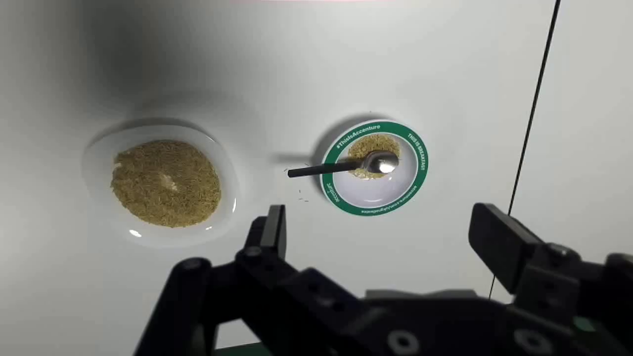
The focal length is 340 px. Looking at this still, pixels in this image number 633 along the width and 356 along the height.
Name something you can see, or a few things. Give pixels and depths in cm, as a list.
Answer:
- green bowl [371,192]: 55.0 cm

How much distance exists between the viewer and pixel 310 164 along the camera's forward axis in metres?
0.544

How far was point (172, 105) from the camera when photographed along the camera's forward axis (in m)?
0.473

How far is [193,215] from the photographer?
542 millimetres

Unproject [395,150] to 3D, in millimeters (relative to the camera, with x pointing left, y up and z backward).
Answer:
(-130, 43, -524)

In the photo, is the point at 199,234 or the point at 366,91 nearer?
the point at 366,91

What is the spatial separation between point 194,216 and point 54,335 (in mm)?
429

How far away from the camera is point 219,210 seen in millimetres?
545

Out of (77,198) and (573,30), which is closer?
(573,30)

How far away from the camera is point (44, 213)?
1.755 ft

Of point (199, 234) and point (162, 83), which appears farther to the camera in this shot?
point (199, 234)

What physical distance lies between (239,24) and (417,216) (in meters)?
0.436

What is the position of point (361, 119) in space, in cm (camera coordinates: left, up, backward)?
(-7.5, 8.9, -51.4)

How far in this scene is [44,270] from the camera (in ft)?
1.932

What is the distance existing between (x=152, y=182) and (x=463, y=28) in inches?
19.69

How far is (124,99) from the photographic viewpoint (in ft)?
1.515

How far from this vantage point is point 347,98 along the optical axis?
1.627ft

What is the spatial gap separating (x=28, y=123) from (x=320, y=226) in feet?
1.503
